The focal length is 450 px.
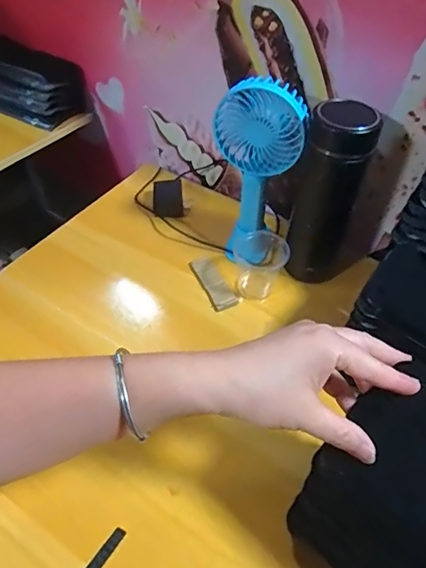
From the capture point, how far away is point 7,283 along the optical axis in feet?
1.892

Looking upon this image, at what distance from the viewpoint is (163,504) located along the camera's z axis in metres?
0.396

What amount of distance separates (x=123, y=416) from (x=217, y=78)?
52.0 cm

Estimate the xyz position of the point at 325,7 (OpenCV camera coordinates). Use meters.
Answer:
(0.125, -0.307, 0.501)

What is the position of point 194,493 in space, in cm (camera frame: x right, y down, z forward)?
(-1.6, 18.7, 40.2)

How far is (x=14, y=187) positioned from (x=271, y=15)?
0.537 m

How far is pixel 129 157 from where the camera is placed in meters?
0.861

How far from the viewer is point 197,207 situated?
27.00 inches

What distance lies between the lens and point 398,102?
1.670 feet

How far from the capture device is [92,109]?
814mm

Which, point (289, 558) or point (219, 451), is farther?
point (219, 451)

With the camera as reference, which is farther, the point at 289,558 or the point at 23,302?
the point at 23,302

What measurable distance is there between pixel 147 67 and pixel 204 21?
13.5cm

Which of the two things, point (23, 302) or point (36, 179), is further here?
point (36, 179)

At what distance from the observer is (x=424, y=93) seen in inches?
19.26

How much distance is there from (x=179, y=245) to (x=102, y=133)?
1.067ft

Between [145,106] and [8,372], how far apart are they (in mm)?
579

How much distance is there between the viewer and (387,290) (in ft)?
1.427

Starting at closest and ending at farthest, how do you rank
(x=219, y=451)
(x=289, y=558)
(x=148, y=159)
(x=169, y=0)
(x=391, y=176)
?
(x=289, y=558) → (x=219, y=451) → (x=391, y=176) → (x=169, y=0) → (x=148, y=159)

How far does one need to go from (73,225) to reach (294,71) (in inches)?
14.04

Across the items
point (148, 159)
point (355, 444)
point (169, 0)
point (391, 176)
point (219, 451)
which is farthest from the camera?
point (148, 159)

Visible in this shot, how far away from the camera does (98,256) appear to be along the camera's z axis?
24.17 inches

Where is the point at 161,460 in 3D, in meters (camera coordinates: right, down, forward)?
(-0.047, 0.163, 0.418)
